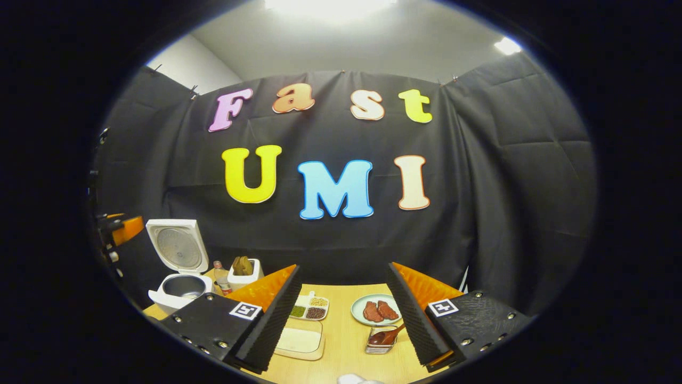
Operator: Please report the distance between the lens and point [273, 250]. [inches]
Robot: 29.5 in, roughly.
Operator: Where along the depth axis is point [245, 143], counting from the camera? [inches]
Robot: Close to 29.0 in.
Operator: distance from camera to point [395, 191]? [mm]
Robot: 800 mm or so.
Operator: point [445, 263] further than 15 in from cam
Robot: Yes
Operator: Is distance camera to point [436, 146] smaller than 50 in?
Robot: Yes
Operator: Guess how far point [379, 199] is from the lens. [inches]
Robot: Estimated at 31.3 in.
